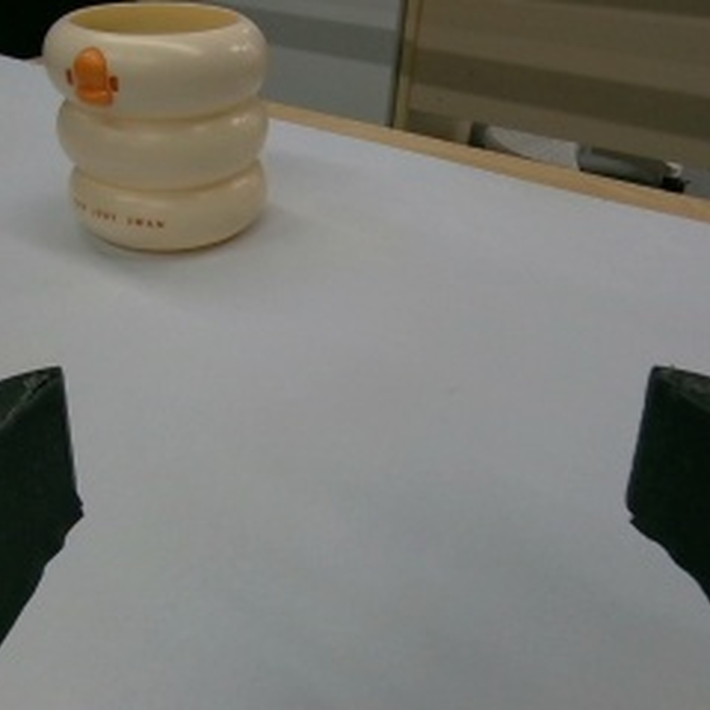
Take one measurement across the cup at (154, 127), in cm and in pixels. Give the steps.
Physical size ≈ 9.8 cm
Edges: (57, 127), (267, 127)
Size in pixels = 267 - 57 = 210 px
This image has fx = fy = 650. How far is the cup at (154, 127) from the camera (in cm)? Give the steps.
Depth = focal length * physical size / size in pixels = 650 * 9.8 / 210 = 30.3 cm
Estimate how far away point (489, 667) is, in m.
0.160
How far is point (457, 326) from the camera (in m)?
0.278
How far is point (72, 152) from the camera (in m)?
0.300
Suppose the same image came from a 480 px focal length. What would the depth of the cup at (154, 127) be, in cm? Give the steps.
Depth = focal length * physical size / size in pixels = 480 * 9.8 / 210 = 22.4 cm
